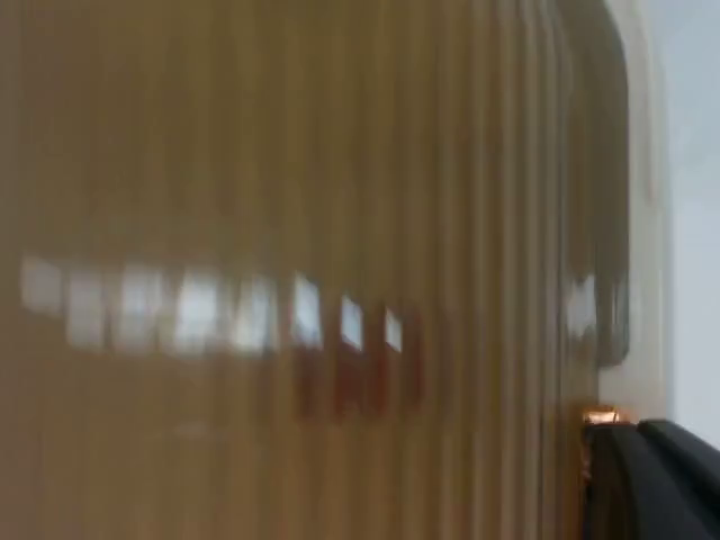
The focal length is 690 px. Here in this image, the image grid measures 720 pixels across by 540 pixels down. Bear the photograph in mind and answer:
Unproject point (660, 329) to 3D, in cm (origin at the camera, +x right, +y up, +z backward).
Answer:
(12.6, -2.0, -29.5)

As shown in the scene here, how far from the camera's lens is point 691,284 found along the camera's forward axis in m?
0.292

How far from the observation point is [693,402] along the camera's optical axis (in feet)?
0.941

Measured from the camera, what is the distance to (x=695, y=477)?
3.82 inches

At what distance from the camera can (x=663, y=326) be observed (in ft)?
0.967

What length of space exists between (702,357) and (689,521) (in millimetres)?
226

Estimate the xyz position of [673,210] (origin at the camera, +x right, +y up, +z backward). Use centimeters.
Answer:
(13.3, 3.1, -29.9)

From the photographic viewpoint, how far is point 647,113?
1.013 feet

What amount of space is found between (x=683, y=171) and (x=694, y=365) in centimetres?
8.2

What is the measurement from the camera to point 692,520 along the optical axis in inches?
3.33

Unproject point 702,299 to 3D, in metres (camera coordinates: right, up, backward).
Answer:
(0.140, -0.007, -0.289)

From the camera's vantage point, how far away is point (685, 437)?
109 millimetres

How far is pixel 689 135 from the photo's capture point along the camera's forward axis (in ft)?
0.979

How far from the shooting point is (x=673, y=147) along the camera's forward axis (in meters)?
0.301

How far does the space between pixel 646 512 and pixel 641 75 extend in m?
0.270

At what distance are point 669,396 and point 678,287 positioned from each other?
46mm
